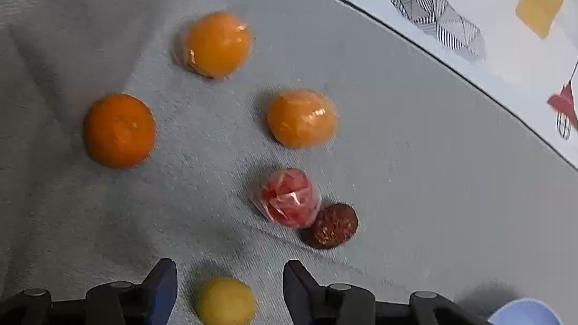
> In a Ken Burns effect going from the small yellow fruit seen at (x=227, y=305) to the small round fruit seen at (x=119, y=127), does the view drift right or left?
left
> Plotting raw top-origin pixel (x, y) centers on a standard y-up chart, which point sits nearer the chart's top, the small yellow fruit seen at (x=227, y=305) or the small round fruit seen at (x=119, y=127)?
the small yellow fruit
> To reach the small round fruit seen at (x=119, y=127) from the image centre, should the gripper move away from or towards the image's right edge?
away from
